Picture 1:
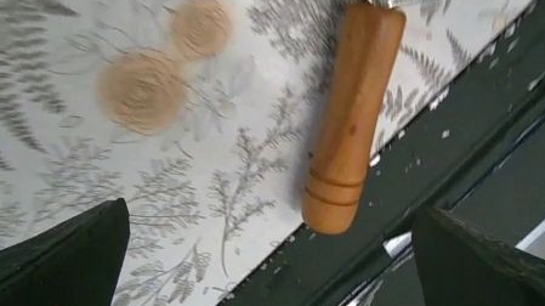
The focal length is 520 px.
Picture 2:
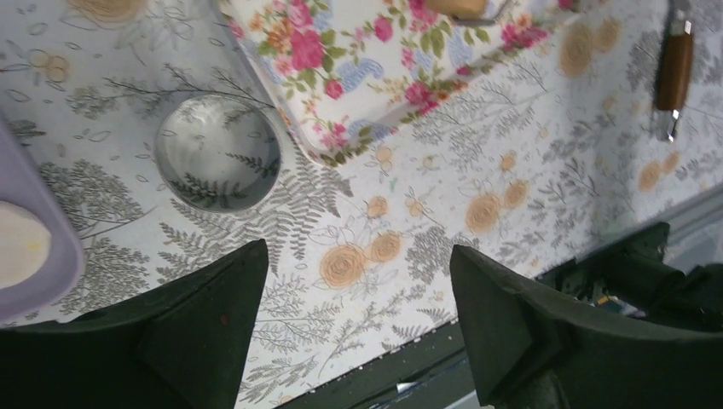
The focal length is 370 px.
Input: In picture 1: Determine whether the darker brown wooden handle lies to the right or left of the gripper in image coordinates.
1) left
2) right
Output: 2)
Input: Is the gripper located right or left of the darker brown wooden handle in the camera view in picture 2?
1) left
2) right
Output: 1)
